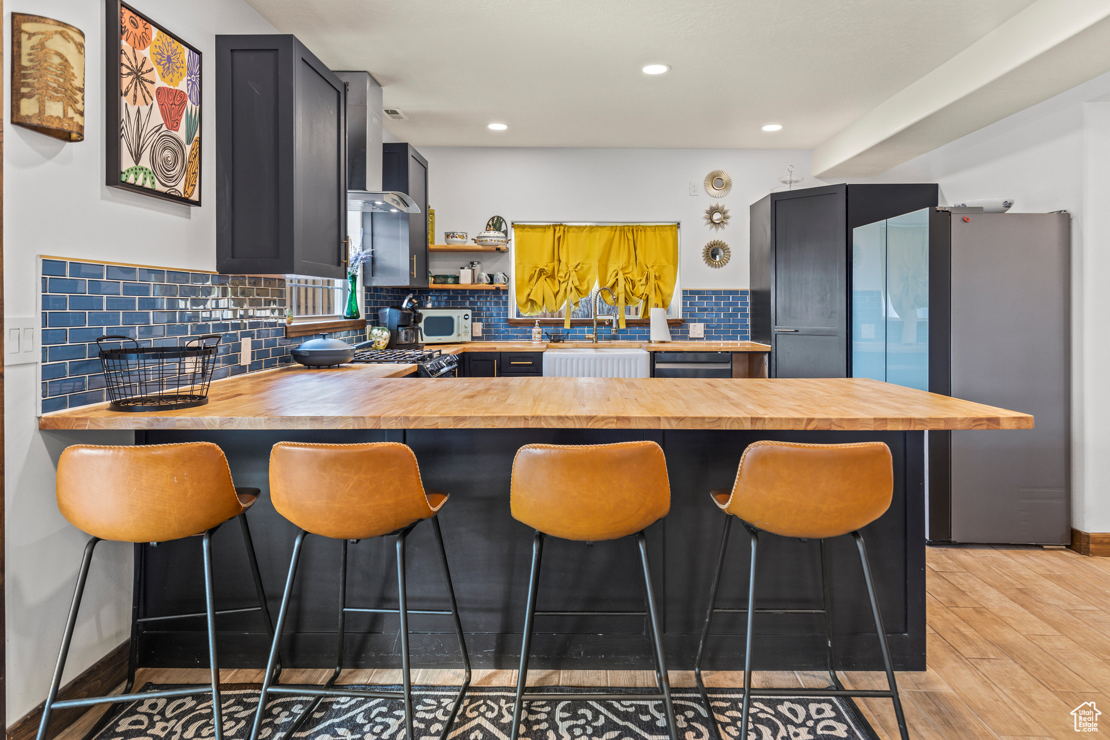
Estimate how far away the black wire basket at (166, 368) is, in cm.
197.0
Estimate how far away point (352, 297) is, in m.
4.273
